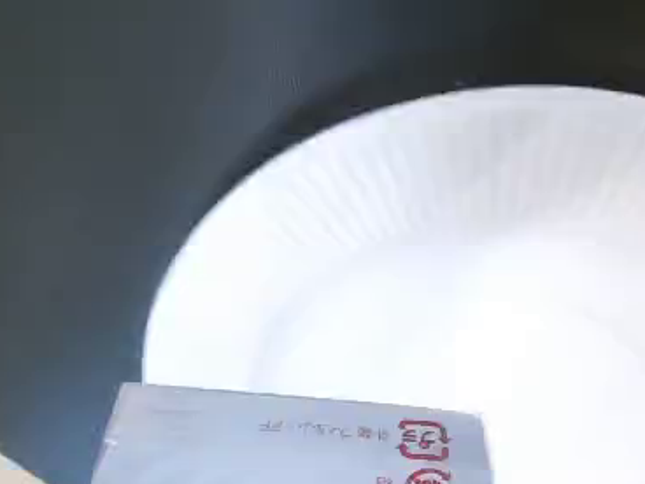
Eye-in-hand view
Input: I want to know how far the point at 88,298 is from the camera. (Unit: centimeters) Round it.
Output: The point at 88,298 sits about 15 cm away.
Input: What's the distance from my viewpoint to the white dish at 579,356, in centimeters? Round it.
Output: Its depth is about 14 cm.
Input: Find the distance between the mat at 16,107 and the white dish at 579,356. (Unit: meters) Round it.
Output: Looks like 0.13 m.
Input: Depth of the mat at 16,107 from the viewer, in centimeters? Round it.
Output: It's about 13 cm away.
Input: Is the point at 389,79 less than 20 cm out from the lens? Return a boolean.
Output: true
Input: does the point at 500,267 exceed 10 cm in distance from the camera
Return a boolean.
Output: true
